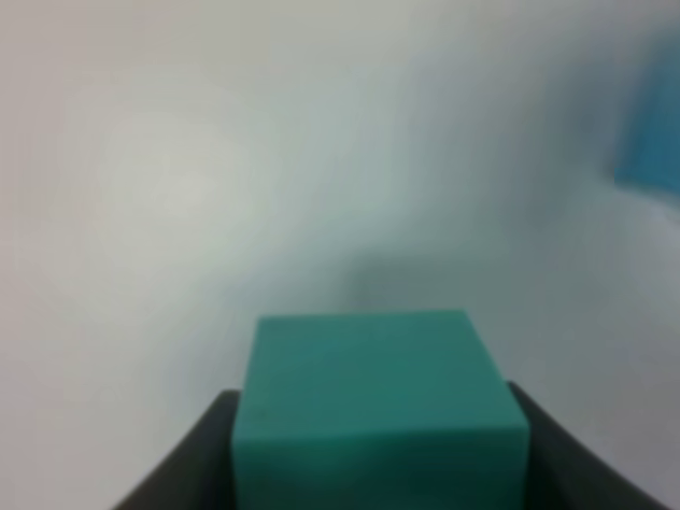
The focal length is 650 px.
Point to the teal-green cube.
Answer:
[378, 405]

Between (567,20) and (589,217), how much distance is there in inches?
1.90

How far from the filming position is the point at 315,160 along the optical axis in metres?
0.164

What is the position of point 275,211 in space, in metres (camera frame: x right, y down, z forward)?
(-0.016, -0.011, 0.167)

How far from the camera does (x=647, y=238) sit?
0.551 feet

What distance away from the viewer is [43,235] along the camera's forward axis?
6.69 inches

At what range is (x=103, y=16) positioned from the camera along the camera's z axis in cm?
16.3

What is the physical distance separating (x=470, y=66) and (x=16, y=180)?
116 mm

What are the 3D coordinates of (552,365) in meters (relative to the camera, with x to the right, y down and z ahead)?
(0.056, 0.029, 0.173)

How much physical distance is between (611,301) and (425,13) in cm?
8.7

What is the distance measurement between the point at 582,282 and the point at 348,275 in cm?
6.0

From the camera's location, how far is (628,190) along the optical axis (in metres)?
0.167

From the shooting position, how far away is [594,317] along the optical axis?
171 mm

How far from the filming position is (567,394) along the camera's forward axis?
0.176 meters

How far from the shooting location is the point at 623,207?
0.167m
